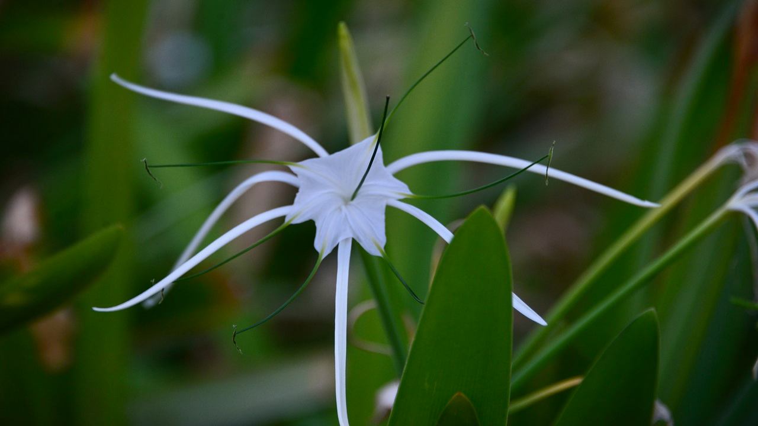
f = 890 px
**I want the one farther from the camera, the point at (472, 260) or the slender green tube at (614, 299). Use a full sentence.**
Of the point at (472, 260) and the slender green tube at (614, 299), the camera is farther from the slender green tube at (614, 299).

**Tell me by how much the point at (80, 257) is farther from the camera than the point at (500, 265). Give it in inches. Use a full sentence.**
Taking the point at (500, 265) as the reference, the point at (80, 257) is farther away by 2.5 in.

**Any idea how far the slender green tube at (614, 299) is from the green leaf blade in foreground at (462, 332)? Give it in inches. Use a full sentence.**
Measured point to point, the slender green tube at (614, 299) and the green leaf blade in foreground at (462, 332) are 2.5 in apart.

**Please tell me the depth of the green leaf blade in foreground at (462, 332) as seen from the camera. Give it in inches. Use a full sentence.**
In this image, the depth of the green leaf blade in foreground at (462, 332) is roughly 9.7 in.

